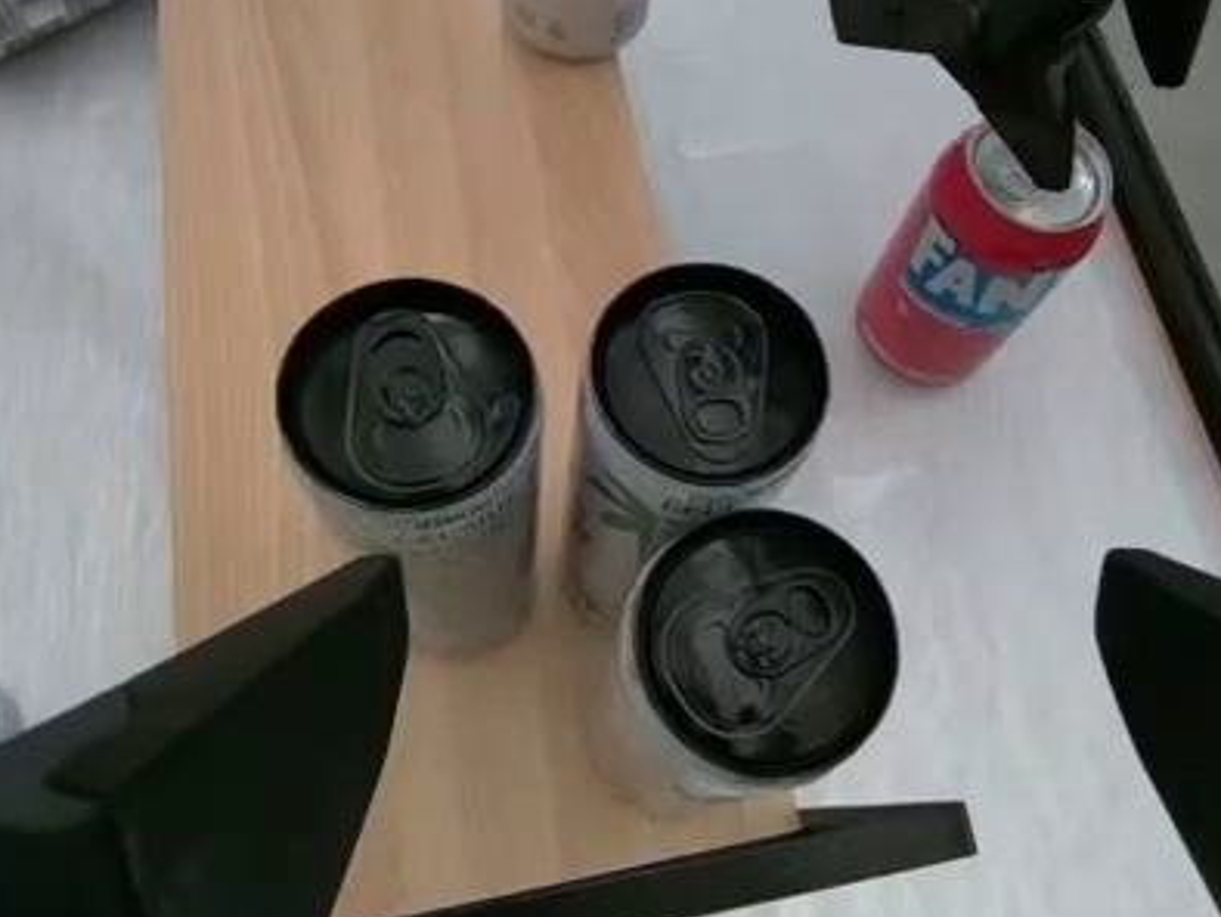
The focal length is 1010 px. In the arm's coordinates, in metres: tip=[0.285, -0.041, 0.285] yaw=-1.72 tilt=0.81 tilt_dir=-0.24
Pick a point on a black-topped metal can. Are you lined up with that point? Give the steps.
Black-topped metal can: pixel (760, 645)
Going straight down, the gripper lands at: (659, 763)
Gap right in the image ≈ 0.019 m
Gap up in the image ≈ 0.022 m
Image right, in the arm's axes = (cos(yaw), sin(yaw)) = (cos(-1.72), sin(-1.72)) = (-0.149, -0.989)
Image up, in the arm's axes = (-sin(yaw), cos(yaw)) = (0.989, -0.149)
Move = gap right * image right + gap up * image up = 0.019 * (-0.149, -0.989) + 0.022 * (0.989, -0.149) = (0.019, -0.022) m
Target = tip + move = (0.285, -0.041) + (0.019, -0.022) = (0.304, -0.063) m
Distance to move = sqrt(0.019^2 + (-0.022)^2) = 0.029 m
Lined up (within 0.02 m)? 0.029 >= 0.02, so no
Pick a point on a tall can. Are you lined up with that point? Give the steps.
Tall can: pixel (993, 236)
Going straight down, the gripper lands at: (659, 763)
Gap right in the image ≈ 0.126 m
Gap up in the image ≈ 0.194 m
Image right, in the arm's axes = (cos(yaw), sin(yaw)) = (cos(-1.72), sin(-1.72)) = (-0.149, -0.989)
Image up, in the arm's axes = (-sin(yaw), cos(yaw)) = (0.989, -0.149)
Move = gap right * image right + gap up * image up = 0.126 * (-0.149, -0.989) + 0.194 * (0.989, -0.149) = (0.173, -0.154) m
Target = tip + move = (0.285, -0.041) + (0.173, -0.154) = (0.458, -0.195) m
Distance to move = sqrt(0.173^2 + (-0.154)^2) = 0.232 m
Lined up (within 0.02 m)? 0.232 >= 0.02, so no
